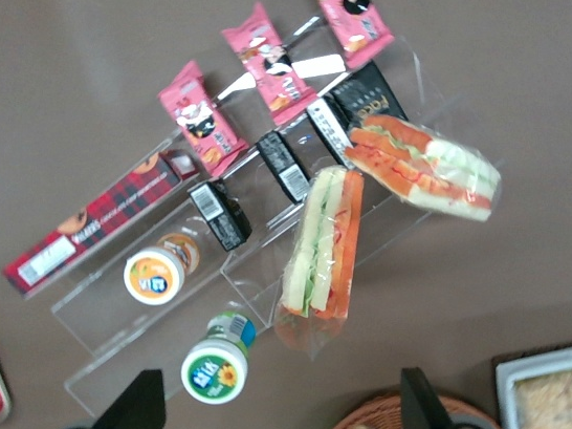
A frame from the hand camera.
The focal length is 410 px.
The real width of the long red plaid biscuit box is roughly 4 centimeters.
The real width of the sandwich located at (434, 174) is roughly 5 centimeters.
As for the sandwich located at (434, 174) and the long red plaid biscuit box, the farther away is the long red plaid biscuit box.
Comparing the real dimensions of the sandwich located at (434, 174) and the long red plaid biscuit box, the bigger is the long red plaid biscuit box.
